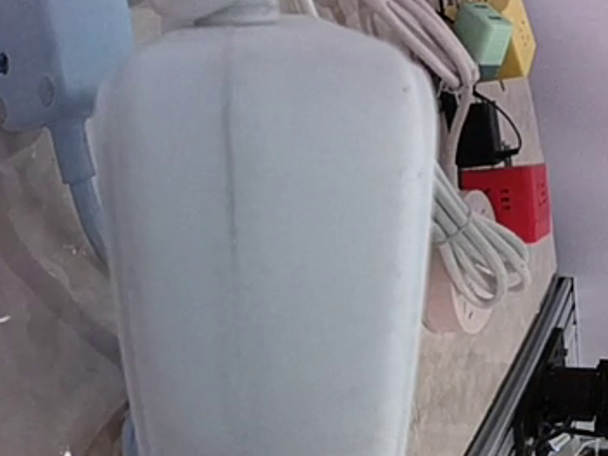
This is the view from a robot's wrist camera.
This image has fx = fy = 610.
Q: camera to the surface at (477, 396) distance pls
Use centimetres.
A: 50.4 cm.
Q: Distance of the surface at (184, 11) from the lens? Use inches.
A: 2.4 in.
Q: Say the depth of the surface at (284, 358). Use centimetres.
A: 5.9 cm.
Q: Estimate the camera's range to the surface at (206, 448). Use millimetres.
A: 62 mm.
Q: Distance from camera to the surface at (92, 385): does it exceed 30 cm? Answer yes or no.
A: No.
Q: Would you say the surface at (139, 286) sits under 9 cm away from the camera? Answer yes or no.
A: Yes.
